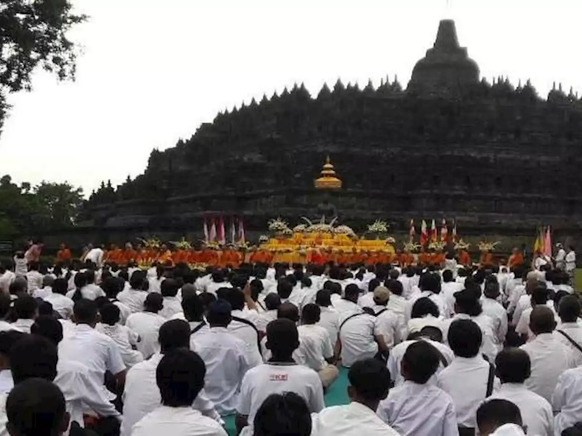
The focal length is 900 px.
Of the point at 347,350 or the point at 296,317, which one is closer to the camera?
the point at 296,317

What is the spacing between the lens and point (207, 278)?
16244 mm

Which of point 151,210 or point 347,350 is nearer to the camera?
point 347,350

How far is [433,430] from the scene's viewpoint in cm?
603

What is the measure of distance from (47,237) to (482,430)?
43493 mm

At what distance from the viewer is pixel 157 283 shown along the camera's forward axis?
1618 cm

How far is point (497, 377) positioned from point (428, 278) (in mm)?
5830

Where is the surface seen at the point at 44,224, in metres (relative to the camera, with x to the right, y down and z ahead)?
(-18.39, 0.49, 66.80)

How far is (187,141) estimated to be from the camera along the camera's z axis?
62.4m

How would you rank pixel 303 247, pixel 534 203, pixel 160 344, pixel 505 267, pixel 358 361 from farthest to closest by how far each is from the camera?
pixel 534 203
pixel 303 247
pixel 505 267
pixel 160 344
pixel 358 361

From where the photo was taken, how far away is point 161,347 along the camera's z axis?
22.7ft

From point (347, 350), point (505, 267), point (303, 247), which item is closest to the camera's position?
point (347, 350)

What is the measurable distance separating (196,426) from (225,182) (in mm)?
42628

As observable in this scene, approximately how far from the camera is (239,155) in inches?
2074

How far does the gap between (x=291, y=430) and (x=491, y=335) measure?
6398mm

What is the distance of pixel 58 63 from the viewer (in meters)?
25.2

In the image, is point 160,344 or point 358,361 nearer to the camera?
point 358,361

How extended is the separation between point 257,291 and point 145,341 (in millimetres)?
2956

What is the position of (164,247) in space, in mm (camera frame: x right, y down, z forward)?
(-4121, 978, 29312)

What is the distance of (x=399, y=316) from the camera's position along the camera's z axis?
1248cm

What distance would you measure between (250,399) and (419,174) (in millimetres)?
41926

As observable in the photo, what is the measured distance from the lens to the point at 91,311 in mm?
8196

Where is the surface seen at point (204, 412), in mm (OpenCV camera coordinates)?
(-621, 1396, 6423)
